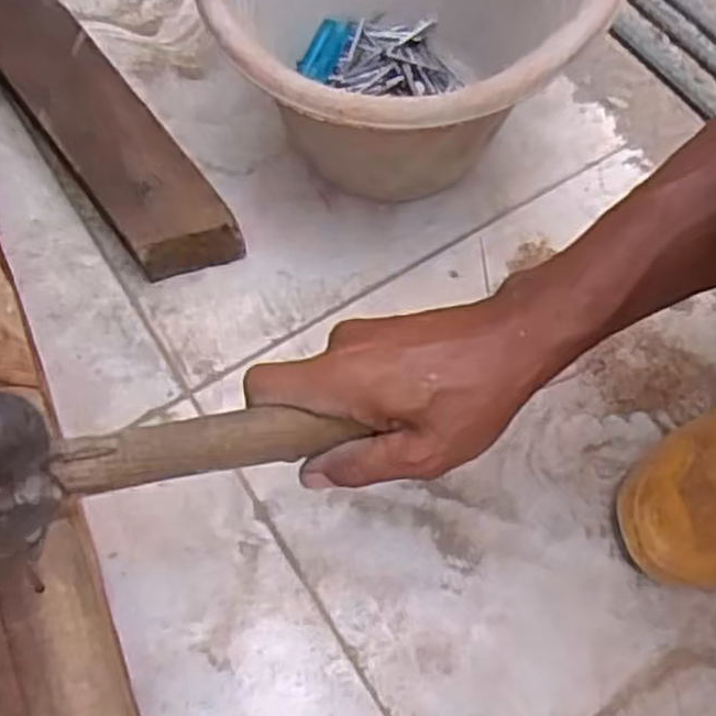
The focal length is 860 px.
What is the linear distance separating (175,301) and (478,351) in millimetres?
291

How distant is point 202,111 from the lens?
2.140ft

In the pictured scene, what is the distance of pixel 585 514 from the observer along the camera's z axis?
524mm

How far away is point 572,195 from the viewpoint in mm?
623

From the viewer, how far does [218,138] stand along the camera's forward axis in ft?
2.105

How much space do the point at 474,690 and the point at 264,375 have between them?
9.28 inches

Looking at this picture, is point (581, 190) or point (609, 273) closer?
point (609, 273)

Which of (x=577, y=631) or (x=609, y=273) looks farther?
(x=577, y=631)

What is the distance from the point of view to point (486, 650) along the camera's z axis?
1.613ft

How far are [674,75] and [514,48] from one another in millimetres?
149

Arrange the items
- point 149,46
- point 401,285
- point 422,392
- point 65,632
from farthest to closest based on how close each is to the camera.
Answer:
point 149,46 → point 401,285 → point 65,632 → point 422,392

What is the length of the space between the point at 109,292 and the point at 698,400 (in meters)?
0.400

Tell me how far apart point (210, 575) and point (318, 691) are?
0.091 metres

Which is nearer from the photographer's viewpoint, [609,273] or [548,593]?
[609,273]

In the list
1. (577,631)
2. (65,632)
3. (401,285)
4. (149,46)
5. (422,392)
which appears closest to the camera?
(422,392)

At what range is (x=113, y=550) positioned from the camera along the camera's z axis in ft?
1.682

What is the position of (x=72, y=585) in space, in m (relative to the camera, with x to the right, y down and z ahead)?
(-0.146, 0.116, 0.435)

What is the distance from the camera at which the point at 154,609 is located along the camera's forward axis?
1.632 ft

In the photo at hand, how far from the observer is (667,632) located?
19.78 inches

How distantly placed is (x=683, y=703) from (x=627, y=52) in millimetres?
468

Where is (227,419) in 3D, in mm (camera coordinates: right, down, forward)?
(-55, 26, 359)

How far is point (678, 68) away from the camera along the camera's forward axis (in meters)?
0.661

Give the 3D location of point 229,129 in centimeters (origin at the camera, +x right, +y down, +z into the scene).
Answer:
(-9.6, -17.1, 64.2)
